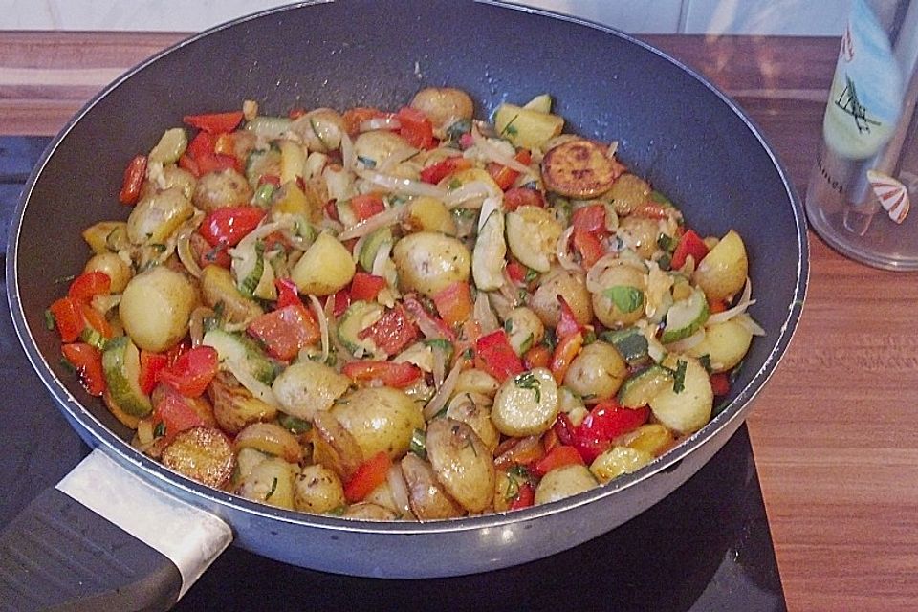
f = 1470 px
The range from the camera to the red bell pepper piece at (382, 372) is 55 cm.
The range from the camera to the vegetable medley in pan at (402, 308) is 57 cm.
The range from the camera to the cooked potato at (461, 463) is 49 cm.
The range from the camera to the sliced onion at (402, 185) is 61 cm.
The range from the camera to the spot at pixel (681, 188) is 62 cm.
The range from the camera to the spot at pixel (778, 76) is 71 cm.
